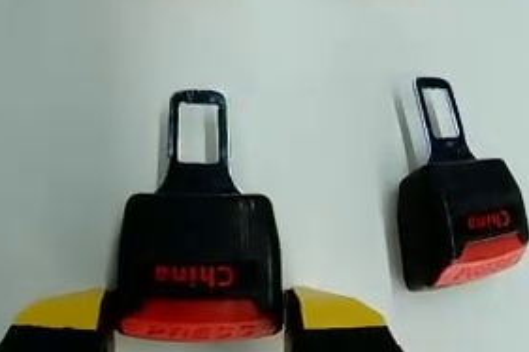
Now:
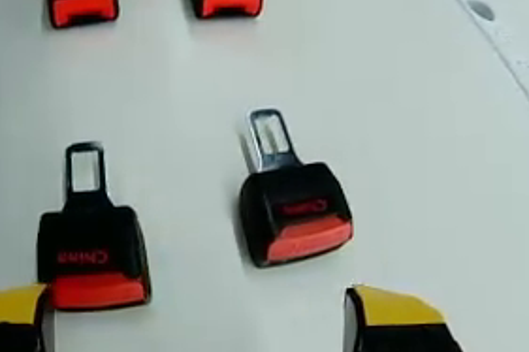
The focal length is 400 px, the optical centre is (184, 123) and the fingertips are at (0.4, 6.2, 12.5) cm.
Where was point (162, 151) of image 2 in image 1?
[300, 114]
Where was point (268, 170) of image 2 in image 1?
[440, 163]
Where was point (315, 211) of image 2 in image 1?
[497, 227]
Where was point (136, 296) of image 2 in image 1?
[263, 329]
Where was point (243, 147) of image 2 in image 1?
[402, 123]
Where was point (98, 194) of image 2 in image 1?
[215, 171]
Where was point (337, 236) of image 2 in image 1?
[511, 259]
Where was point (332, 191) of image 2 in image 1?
[513, 200]
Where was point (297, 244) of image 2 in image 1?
[471, 269]
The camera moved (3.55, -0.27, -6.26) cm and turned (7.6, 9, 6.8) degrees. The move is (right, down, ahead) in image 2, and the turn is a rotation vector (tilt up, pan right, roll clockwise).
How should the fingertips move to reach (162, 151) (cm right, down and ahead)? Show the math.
In image 1: (300, 114)
Lens distortion: small
Without the rotation = (300, 114) rotated by (-7.6, -9, -6.8) degrees = (236, 157)
Parallax in x = 236 - 162 = 74 px
Pixels from centre = 236 - 184 = 52 px
Depth = (focal length * move right - pixels from centre * move ahead) / parallax = (400 * 3.55 - 52 * (-6.26)) / 74 = (1420 - (-325.52)) / 74 = 1745.52 / 74 = 23.6 cm
Right of the camera = (x - centre x) * depth / focal length = (162 - 184) * 23.6 / 400 = -1.3 cm
Down from the camera = (y - centre y) * depth / focal length = (151 - 123) * 23.6 / 400 = 1.7 cm
Offset = (right, down, depth) - fingertips = (-1.3, 1.7, 23.6) - (0.4, 6.2, 12.5) = (-1.7, -4.5, 11.1) cm
If I closed now, would that point be between the fingertips? no
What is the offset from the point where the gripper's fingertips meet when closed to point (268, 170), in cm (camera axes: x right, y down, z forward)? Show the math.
In image 1: (440, 163)
Lens distortion: too large to triangulate
Depth by eye ~ 20.1 cm
Right of the camera = (x - centre x) * depth / focal length = (268 - 184) * 20.1 / 400 = 4.2 cm
Down from the camera = (y - centre y) * depth / focal length = (170 - 123) * 20.1 / 400 = 2.4 cm
Offset = (right, down, depth) - fingertips = (4.2, 2.4, 20.1) - (0.4, 6.2, 12.5) = (3.8, -3.8, 7.6) cm
If I closed now, would that point be between the fingertips? no
